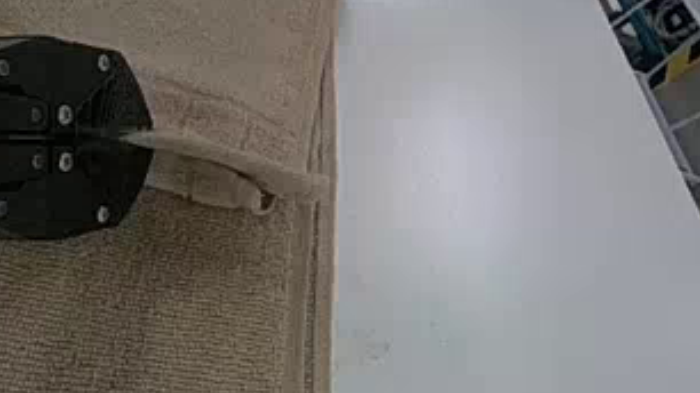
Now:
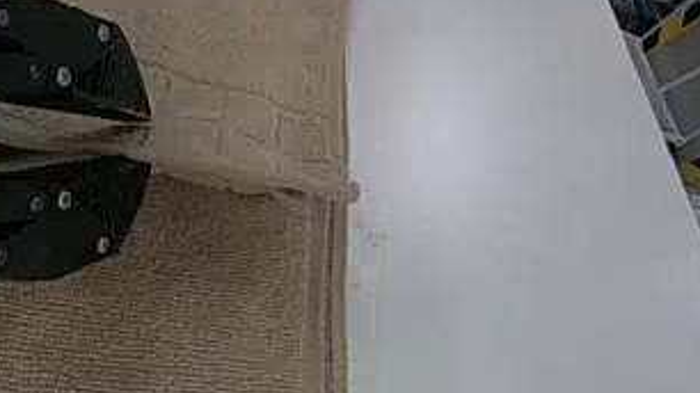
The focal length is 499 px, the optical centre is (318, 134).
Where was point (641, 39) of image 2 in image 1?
[648, 76]
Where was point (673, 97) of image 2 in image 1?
[684, 135]
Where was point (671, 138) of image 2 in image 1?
[686, 176]
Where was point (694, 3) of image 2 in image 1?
[699, 40]
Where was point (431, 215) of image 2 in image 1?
[438, 309]
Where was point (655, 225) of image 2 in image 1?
[694, 304]
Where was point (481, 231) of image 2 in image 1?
[497, 326]
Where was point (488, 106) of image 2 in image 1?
[499, 172]
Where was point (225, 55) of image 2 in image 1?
[199, 128]
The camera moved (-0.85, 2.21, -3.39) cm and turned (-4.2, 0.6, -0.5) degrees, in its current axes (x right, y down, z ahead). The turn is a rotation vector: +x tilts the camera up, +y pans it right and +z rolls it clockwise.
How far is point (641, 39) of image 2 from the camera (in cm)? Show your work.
Match in image 1: (648, 76)
Lens distortion: small
With the camera's turn undone = (648, 76) rotated by (4.2, -0.6, 0.5) degrees = (645, 42)
Shift in x = 645 - 641 = 4 px, too small to triangulate
Depth by eye ~ 225.3 cm
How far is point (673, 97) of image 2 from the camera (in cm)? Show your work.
Match in image 1: (684, 135)
Lens distortion: small
With the camera's turn undone = (684, 135) rotated by (4.2, -0.6, 0.5) degrees = (677, 102)
Shift in y = 102 - 97 = 5 px, too small to triangulate
Depth by eye ~ 201.7 cm
